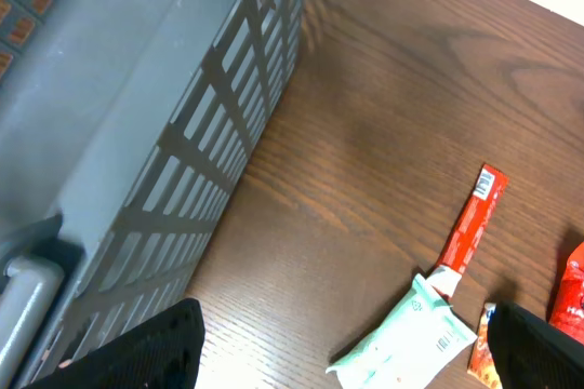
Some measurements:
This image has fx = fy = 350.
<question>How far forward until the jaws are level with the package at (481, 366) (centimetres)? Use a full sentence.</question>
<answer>Along the gripper's pointing direction, the package at (481, 366) lies ahead of the fingertips by 16 centimetres.</answer>
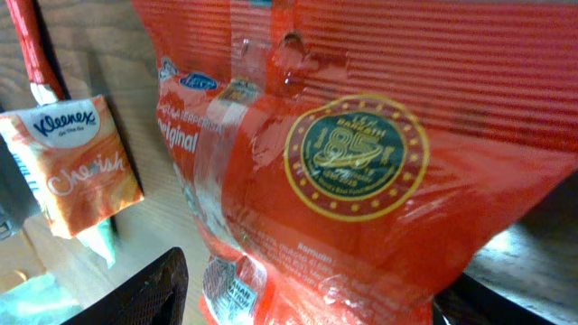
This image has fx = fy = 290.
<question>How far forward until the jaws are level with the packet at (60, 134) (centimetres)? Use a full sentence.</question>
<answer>Along the gripper's pointing direction, the packet at (60, 134) lies ahead of the fingertips by 8 centimetres.</answer>
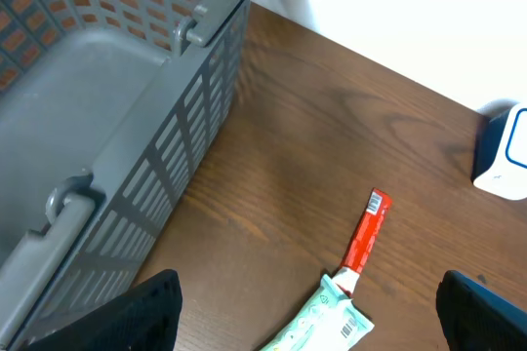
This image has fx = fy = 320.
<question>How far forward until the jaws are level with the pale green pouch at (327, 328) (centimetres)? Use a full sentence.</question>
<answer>Along the gripper's pointing direction, the pale green pouch at (327, 328) lies ahead of the fingertips by 18 centimetres.</answer>
